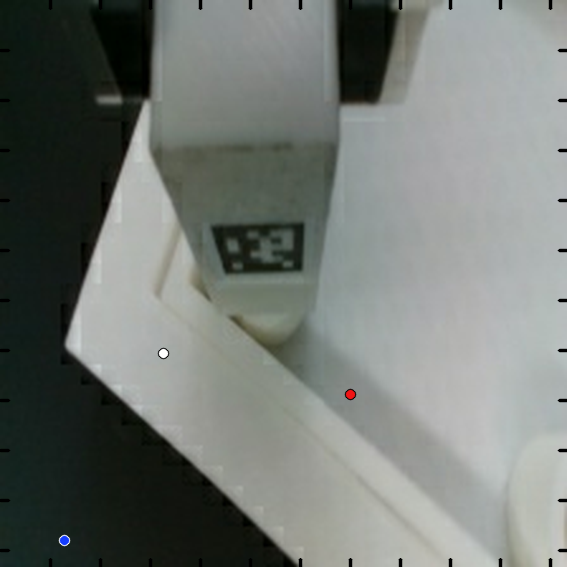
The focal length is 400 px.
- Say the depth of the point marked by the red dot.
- 15.0 centimeters
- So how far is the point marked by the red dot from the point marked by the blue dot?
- 10.7 centimeters
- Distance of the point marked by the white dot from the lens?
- 12.5 centimeters
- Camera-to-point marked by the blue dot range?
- 14.3 centimeters
